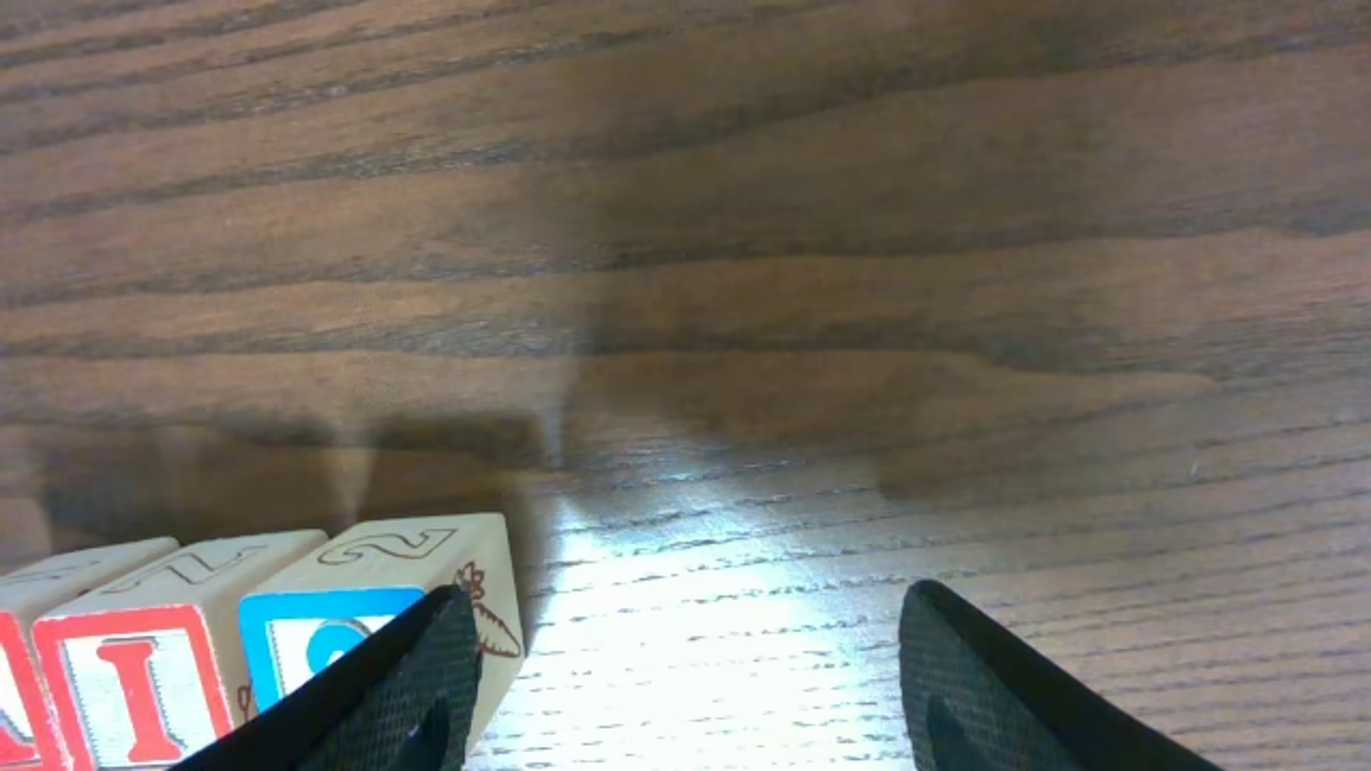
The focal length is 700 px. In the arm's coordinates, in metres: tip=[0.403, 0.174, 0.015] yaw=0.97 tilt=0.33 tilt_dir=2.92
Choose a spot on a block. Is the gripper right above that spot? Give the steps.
Block: at (140, 643)
Where the gripper would land: (697, 568)
Error right in the picture ~ -0.078 m
Error up in the picture ~ -0.004 m
Picture right, in the arm's axes = (cos(yaw), sin(yaw)) = (cos(0.97), sin(0.97)) = (0.565, 0.825)
Picture up, in the arm's axes = (-sin(yaw), cos(yaw)) = (-0.825, 0.565)
Move = error right * picture right + error up * picture up = -0.078 * (0.565, 0.825) + (-0.004) * (-0.825, 0.565) = (-0.041, -0.067) m
Goal = tip + move = (0.403, 0.174) + (-0.041, -0.067) = (0.362, 0.107) m
Distance to move = sqrt((-0.041)**2 + (-0.067)**2) = 0.079 m
Lined up (within 0.02 m)? 0.079 >= 0.02, so no
